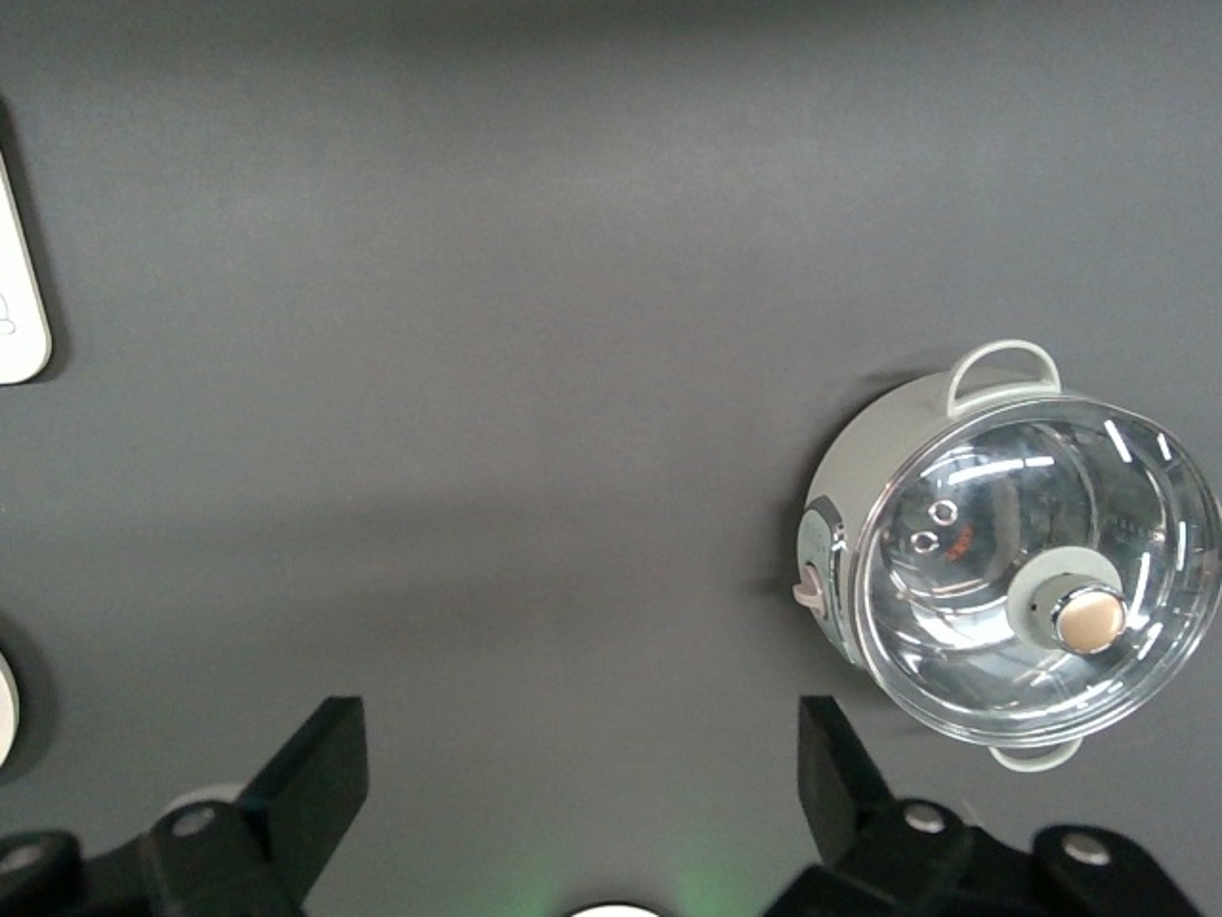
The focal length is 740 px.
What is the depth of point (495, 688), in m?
0.64
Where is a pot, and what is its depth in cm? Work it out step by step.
Pixel: (1007, 535)
Edge pixels: (836, 438), (1179, 667)
Apparent size = sqrt((1179 - 836)^2 + (667 - 438)^2) = 412 px
Actual size: about 27.9 cm
Depth = focal length * actual size / apparent size = 740 * 27.9 / 412 = 50.1 cm
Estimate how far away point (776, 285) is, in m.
0.56
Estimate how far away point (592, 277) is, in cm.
55.6
